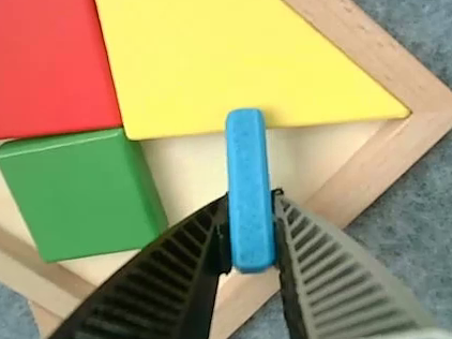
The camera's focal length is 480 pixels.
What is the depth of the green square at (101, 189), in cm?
12.2
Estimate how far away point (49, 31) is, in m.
0.108
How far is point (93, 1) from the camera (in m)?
0.106
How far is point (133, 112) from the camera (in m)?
0.114
